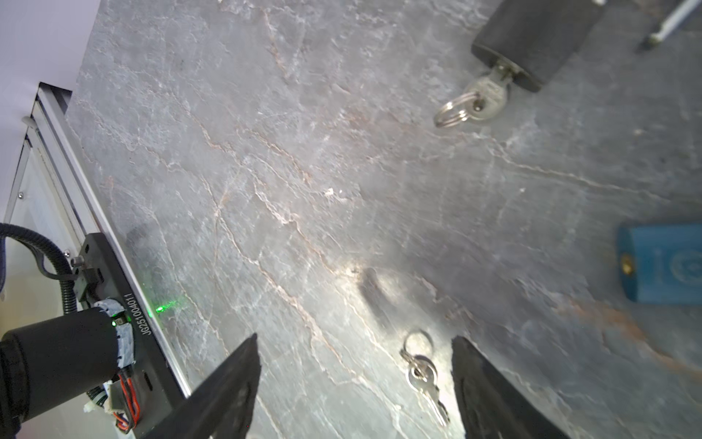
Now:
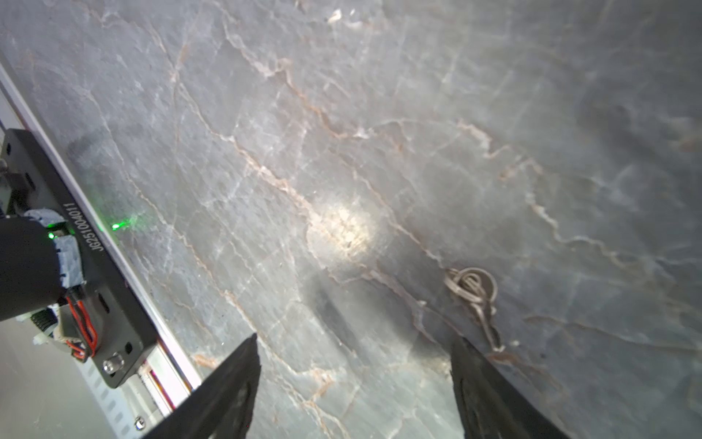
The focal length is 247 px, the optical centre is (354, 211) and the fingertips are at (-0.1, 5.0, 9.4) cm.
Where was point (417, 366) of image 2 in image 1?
out of view
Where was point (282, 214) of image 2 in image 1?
[292, 323]
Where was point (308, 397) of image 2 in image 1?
out of view
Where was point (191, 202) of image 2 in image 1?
[224, 305]
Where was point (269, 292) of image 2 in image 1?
[282, 385]
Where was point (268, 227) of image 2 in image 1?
[282, 332]
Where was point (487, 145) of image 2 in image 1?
[434, 293]
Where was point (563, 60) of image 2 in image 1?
[477, 244]
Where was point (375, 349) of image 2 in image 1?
out of view
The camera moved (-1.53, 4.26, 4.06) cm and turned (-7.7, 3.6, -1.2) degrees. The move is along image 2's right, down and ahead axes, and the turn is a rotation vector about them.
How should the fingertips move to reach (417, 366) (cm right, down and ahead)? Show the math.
In image 1: out of view, so can't triangulate
Estimated depth ≈ 10.4 cm
Right of the camera ≈ 2.6 cm
Down from the camera ≈ 6.1 cm
Offset = (right, down, depth) - fingertips = (2.6, 6.1, 10.4) - (-0.1, 5.0, 9.4) = (2.7, 1.1, 1.0) cm
Would closing now pinch that exact spot? maybe
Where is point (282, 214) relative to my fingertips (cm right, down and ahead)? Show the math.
In image 1: (292, 323)
Lens distortion: small, but non-square pixels can throw off triangulation
Estimated depth ≈ 11.9 cm
Right of the camera = (x - centre x) · depth / focal length = (282 - 354) · 11.9 / 247 = -3.5 cm
Down from the camera = (y - centre y) · depth / focal length = (214 - 211) · 11.9 / 247 = 0.1 cm
Offset = (right, down, depth) - fingertips = (-3.5, 0.1, 11.9) - (-0.1, 5.0, 9.4) = (-3.4, -4.9, 2.5) cm
Would closing now pinch that exact spot? no
